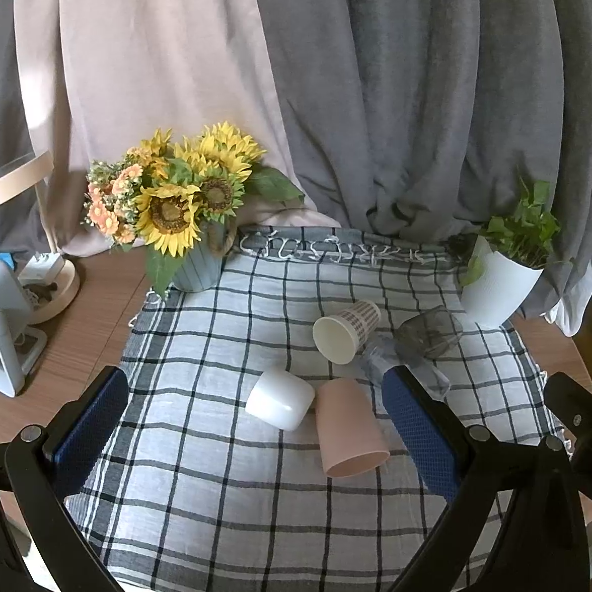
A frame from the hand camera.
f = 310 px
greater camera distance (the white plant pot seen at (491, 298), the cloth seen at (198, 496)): white plant pot
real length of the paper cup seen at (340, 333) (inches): 4
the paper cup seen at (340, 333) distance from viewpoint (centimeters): 40
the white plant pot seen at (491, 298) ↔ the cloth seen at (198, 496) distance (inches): 21
